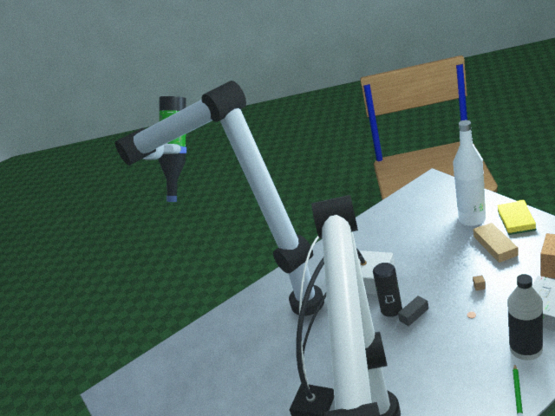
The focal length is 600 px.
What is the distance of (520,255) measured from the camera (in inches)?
58.99

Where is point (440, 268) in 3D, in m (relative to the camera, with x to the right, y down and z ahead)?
(0.422, 0.156, 1.532)

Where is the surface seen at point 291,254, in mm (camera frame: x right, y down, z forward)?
(34, 110, 1417)

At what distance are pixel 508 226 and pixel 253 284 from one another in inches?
27.73

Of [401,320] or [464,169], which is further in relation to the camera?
[464,169]

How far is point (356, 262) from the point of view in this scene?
1062mm

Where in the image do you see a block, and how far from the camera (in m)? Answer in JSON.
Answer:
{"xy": [413, 310], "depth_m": 1.394}

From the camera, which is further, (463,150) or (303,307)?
(463,150)

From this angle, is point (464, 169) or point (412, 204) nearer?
point (464, 169)

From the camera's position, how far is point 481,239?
1.553m

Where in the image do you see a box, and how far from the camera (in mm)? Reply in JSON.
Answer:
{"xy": [554, 301], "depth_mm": 1289}

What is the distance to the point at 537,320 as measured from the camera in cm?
117.5

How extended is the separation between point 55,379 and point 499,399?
2.092 metres

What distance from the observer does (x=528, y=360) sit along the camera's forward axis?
123.5cm

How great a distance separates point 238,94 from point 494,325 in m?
0.770

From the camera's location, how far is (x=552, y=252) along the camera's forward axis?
4.510ft

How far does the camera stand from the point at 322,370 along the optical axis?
1353 mm

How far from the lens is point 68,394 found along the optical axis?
2570mm

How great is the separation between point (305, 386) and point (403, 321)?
0.306m

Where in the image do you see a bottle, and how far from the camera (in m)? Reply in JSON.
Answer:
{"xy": [525, 320], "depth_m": 1.174}
